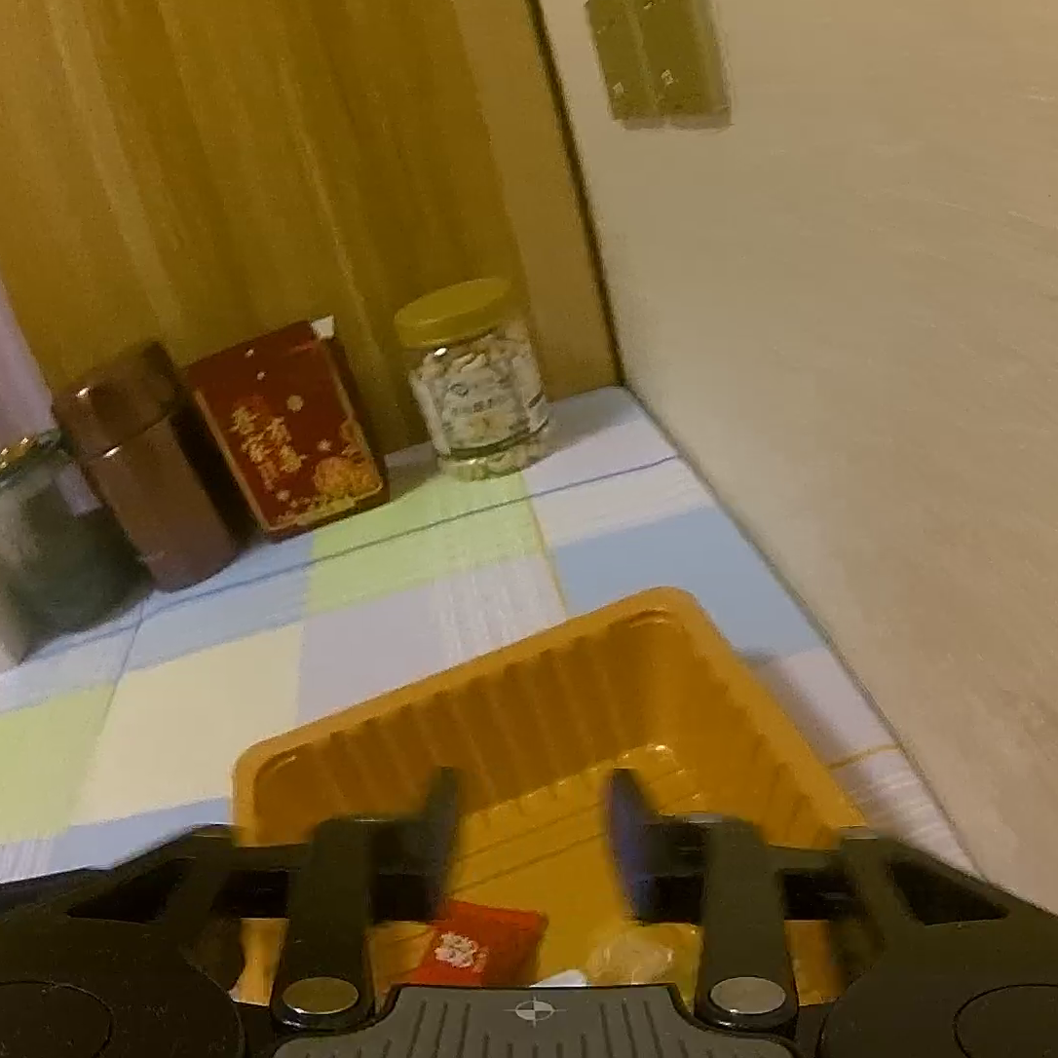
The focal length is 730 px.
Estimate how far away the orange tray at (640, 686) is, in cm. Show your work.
Real size ~ 12.7 cm
Edge pixels: (483, 657), (596, 943)
Size in pixels = sqrt((596 - 483)**2 + (943 - 657)**2) = 308 px
Distance from the camera = focal length * real size / size in pixels = 730 * 12.7 / 308 = 30.1 cm
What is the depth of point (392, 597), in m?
0.482
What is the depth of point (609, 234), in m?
0.524
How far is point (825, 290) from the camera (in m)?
0.247
